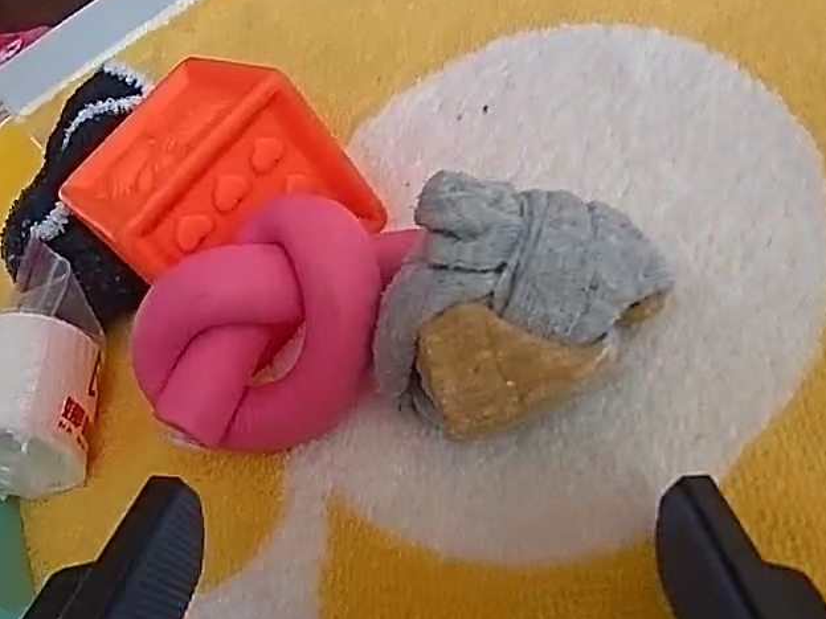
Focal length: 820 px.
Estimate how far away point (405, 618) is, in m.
0.138
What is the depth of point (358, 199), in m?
0.200
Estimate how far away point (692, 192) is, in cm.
16.8
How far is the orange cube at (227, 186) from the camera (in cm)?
18.4
